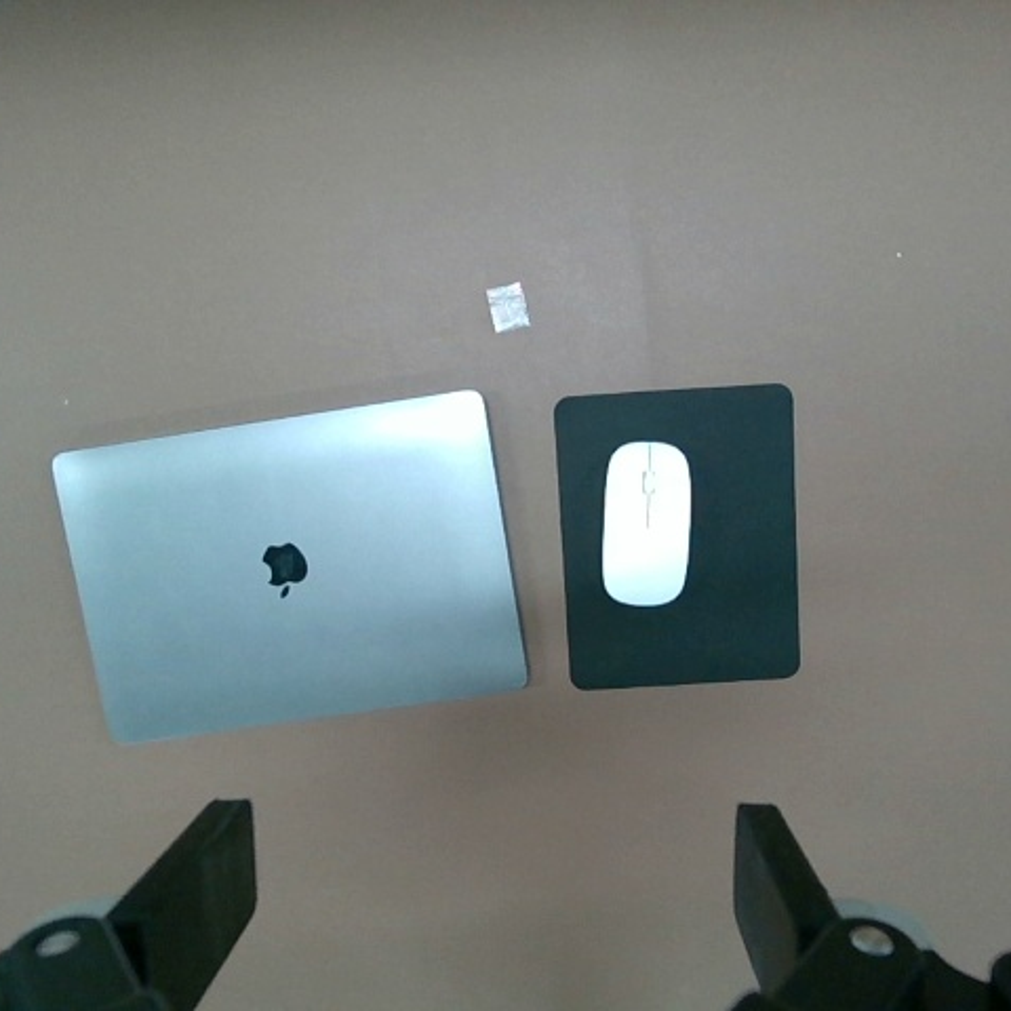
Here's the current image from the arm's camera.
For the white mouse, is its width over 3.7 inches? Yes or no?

no

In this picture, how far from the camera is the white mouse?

22.3 inches

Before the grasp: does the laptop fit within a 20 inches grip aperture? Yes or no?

yes

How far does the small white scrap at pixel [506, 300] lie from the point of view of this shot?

21.7 inches

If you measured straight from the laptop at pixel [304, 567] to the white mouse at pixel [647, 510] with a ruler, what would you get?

9.5 inches

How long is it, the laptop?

11.8 inches

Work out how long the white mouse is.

4.5 inches

